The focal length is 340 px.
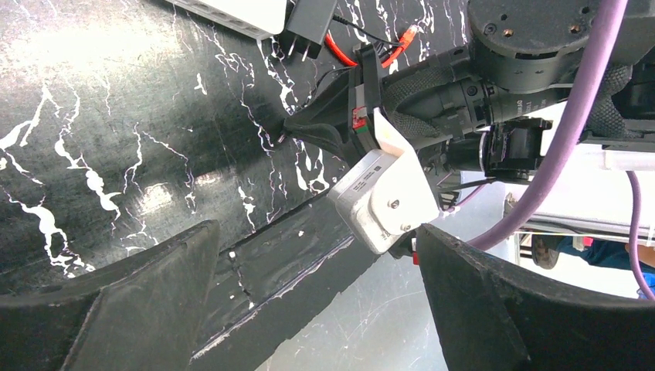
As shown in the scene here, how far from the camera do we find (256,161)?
29.6 cm

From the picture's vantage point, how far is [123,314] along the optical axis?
0.254 feet

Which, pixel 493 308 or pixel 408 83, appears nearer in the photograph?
pixel 493 308

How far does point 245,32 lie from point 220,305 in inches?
9.03

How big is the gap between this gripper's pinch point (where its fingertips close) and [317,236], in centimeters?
21.1

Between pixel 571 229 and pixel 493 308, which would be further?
pixel 571 229

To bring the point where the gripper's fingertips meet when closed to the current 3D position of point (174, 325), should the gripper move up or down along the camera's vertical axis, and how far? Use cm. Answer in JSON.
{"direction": "down", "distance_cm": 2.6}

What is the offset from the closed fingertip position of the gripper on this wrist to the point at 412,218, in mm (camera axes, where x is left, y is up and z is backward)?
(-49, 3, -20)

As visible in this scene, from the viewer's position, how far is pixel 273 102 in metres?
0.30

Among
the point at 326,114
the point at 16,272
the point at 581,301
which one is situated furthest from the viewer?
the point at 326,114

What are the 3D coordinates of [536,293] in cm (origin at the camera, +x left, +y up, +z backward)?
(-4.6, -2.2, -7.1)

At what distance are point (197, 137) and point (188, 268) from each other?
0.539 ft

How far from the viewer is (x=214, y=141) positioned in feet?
0.87

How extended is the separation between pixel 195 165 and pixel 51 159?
0.288 ft

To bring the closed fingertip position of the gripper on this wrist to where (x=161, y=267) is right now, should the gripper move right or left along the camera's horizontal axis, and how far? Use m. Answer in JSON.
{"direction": "left", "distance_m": 0.044}

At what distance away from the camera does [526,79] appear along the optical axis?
161 millimetres

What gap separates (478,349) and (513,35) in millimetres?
125

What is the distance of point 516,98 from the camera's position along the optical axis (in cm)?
19.5

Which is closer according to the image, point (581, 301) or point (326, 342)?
point (581, 301)

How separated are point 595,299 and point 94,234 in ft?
0.82

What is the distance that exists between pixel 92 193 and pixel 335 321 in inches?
11.07

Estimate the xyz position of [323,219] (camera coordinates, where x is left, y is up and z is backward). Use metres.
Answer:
(-0.002, -0.034, -0.363)

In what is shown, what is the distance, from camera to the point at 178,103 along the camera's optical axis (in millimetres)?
245

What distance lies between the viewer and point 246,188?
290 mm

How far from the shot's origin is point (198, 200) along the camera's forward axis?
0.26 meters

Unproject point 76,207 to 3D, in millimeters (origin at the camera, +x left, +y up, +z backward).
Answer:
(153, -12, -207)

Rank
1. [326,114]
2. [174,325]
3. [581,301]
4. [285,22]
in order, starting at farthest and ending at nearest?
[285,22]
[326,114]
[174,325]
[581,301]
